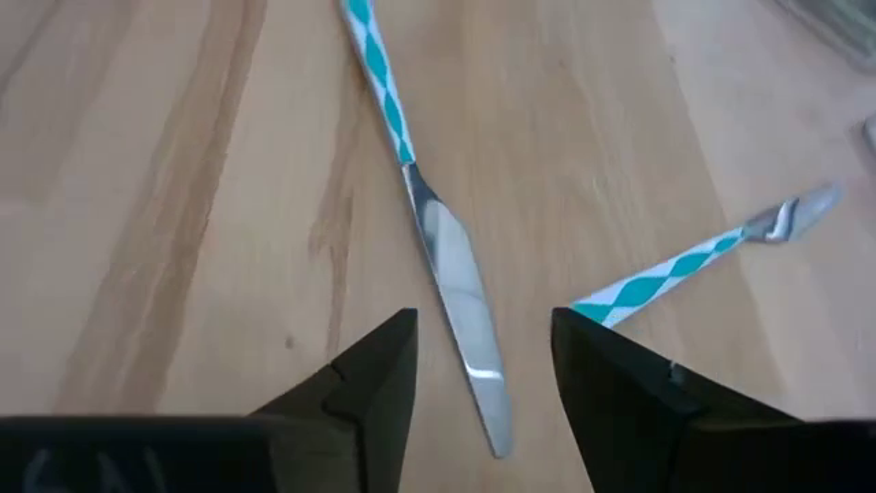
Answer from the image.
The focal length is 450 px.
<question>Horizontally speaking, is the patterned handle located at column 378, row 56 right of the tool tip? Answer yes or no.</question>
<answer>no</answer>
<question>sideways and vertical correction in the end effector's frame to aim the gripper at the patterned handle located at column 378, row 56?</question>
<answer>left by 3.7 centimeters / up by 6.6 centimeters</answer>
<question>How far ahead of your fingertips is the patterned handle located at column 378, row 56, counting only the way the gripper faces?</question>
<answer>10.7 centimeters</answer>
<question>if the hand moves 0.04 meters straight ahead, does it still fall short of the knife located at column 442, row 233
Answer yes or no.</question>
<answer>yes</answer>
